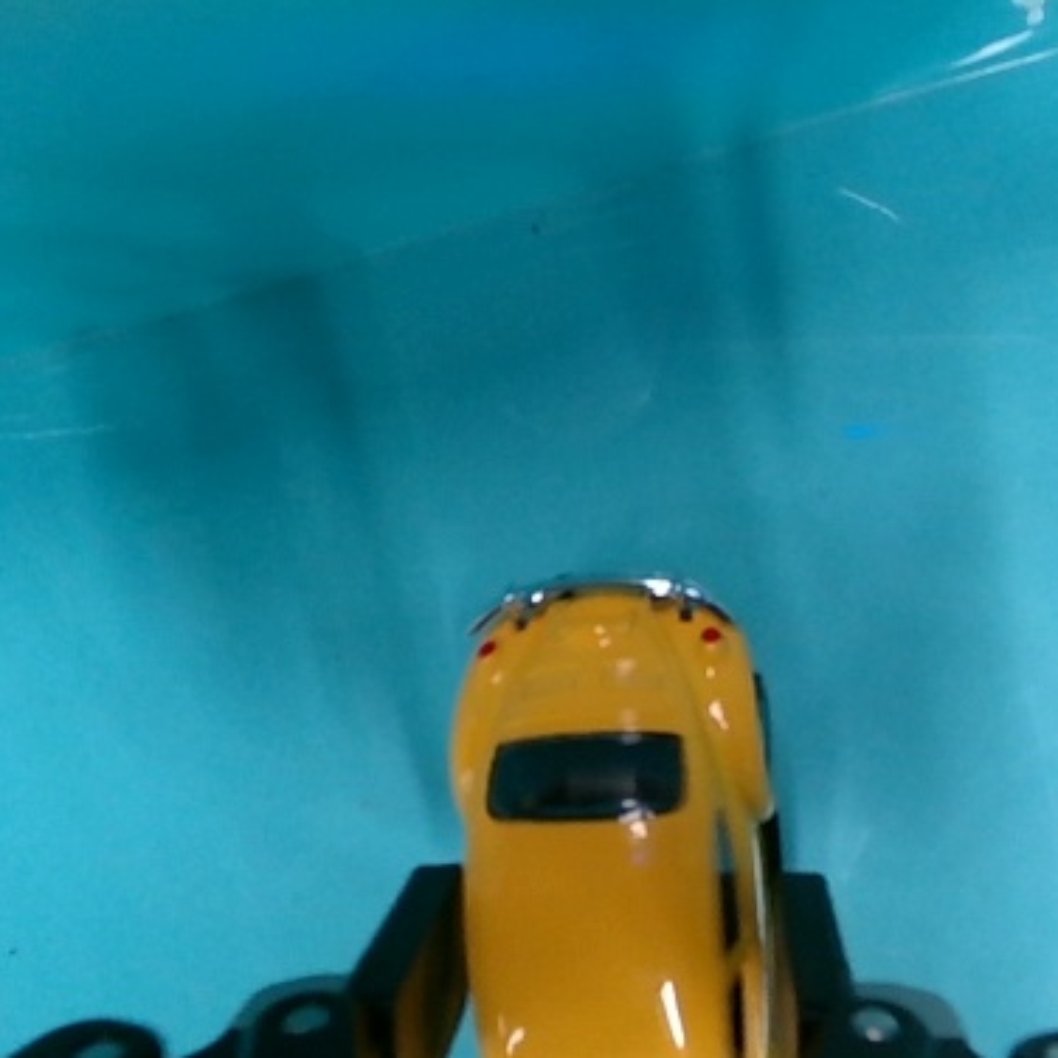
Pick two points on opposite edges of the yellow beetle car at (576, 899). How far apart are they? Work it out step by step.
True span ≈ 4.2 cm
Edge pixels: (465, 910), (776, 880)
Span in pixels = √((776 - 465)² + (910 - 880)²) = 312 px
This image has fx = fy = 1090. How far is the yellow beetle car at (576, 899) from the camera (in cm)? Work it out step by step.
Distance = focal length · true span / span in pixels = 1090 · 4.2 / 312 = 14.7 cm
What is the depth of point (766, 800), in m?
0.15
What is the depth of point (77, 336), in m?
0.18
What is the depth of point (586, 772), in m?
0.14
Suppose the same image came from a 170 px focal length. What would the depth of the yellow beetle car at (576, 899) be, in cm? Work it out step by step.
Distance = focal length · true span / span in pixels = 170 · 4.2 / 312 = 2.3 cm
